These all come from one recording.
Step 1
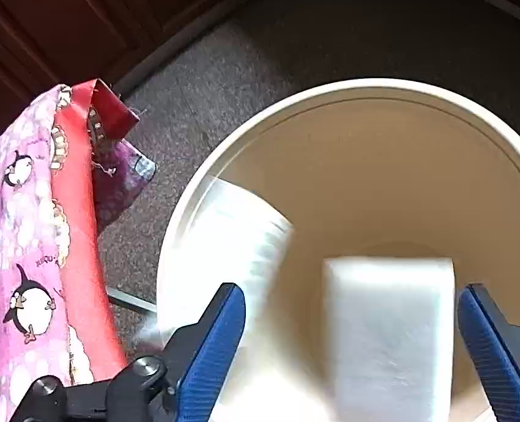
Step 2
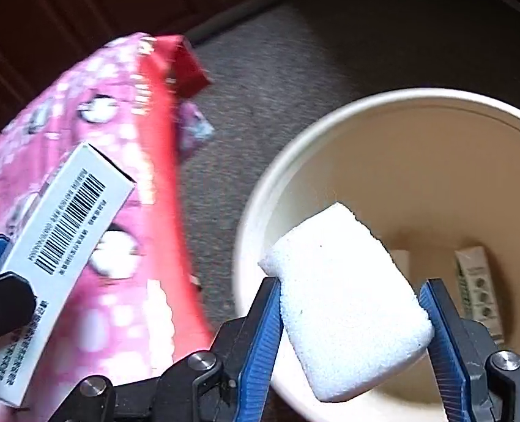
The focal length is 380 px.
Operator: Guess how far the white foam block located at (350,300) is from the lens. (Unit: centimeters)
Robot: 10.5cm
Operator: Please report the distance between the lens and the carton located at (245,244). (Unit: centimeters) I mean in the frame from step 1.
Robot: 30.7cm
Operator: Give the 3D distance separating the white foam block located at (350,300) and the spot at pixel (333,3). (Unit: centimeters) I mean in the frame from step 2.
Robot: 126.1cm
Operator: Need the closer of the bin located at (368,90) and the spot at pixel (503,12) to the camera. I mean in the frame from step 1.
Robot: the bin located at (368,90)
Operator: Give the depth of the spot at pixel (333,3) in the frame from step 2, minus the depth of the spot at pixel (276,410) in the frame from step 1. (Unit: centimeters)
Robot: 89.4cm
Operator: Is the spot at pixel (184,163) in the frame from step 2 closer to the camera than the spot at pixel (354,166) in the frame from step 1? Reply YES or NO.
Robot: NO
